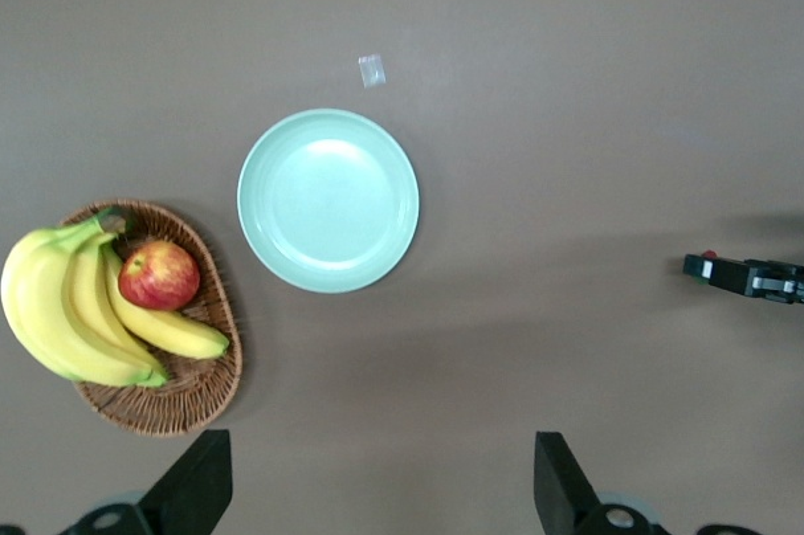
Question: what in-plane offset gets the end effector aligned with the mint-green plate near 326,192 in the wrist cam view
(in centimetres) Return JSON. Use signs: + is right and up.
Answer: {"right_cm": -9.2, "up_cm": 8.8}

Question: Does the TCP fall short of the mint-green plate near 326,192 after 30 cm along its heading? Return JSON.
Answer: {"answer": true}

